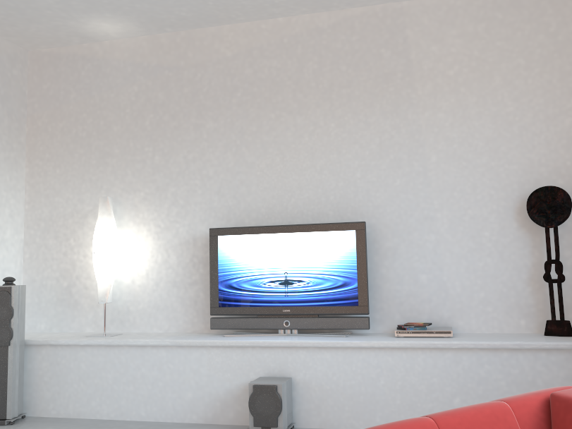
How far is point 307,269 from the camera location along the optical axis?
205 inches

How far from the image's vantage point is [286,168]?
18.3 ft

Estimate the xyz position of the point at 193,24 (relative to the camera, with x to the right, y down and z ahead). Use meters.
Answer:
(-0.87, -1.78, 5.82)

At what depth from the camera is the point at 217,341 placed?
4922 mm

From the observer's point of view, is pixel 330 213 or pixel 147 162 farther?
pixel 147 162

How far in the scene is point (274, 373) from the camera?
4839 millimetres

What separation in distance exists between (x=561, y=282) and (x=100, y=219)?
12.6ft

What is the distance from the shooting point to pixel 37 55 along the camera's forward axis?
20.8ft

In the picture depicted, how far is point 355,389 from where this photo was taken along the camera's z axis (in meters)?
4.68

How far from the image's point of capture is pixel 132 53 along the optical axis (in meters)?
6.07

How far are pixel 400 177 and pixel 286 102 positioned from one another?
4.05 feet

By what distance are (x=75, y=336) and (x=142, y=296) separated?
69 centimetres

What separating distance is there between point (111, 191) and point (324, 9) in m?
2.63

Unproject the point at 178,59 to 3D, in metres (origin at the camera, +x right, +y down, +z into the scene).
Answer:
(-1.03, -1.48, 5.95)

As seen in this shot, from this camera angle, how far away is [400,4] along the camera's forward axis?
17.9 ft

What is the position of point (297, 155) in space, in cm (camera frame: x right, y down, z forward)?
(10, -53, 557)

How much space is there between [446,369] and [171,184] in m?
2.94

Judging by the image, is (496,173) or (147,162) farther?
(147,162)

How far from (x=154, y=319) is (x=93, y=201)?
1303 mm

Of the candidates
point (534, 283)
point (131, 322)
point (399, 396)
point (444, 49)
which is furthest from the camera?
point (131, 322)

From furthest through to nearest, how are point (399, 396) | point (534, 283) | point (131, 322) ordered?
point (131, 322) > point (534, 283) > point (399, 396)

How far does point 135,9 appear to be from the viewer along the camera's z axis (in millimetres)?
5457
